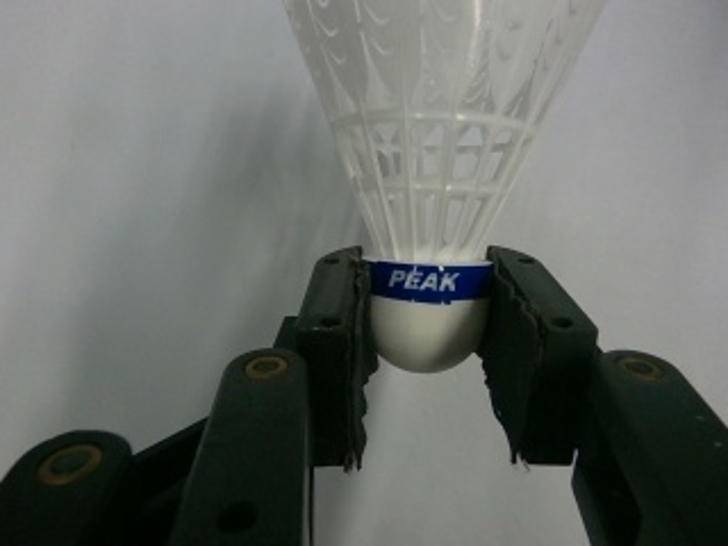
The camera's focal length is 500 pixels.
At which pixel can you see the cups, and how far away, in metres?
The camera can't see the cups from here.
